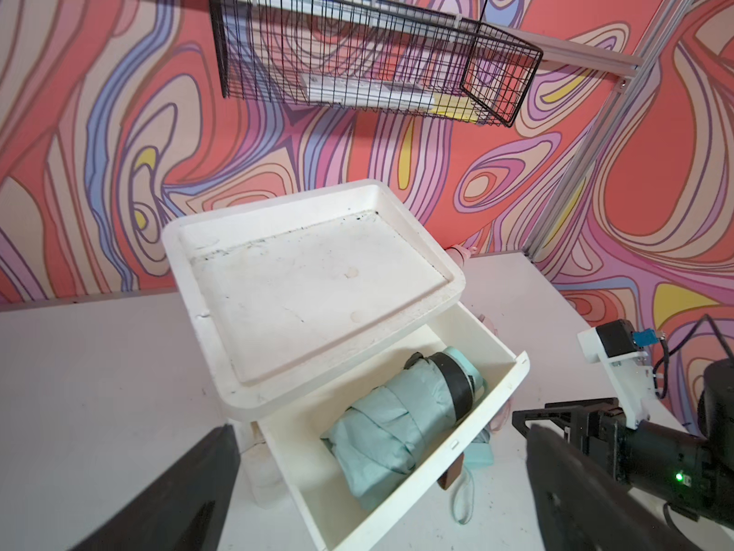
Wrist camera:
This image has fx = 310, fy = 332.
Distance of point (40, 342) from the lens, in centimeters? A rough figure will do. Around 50cm.
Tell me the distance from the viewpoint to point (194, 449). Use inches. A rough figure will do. 3in, roughly.
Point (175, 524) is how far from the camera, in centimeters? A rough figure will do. It's roughly 7cm from the lens.
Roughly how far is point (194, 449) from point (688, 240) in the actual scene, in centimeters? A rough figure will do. Roughly 82cm.
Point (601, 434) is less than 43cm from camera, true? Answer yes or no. Yes
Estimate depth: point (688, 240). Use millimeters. Its depth is about 559mm.
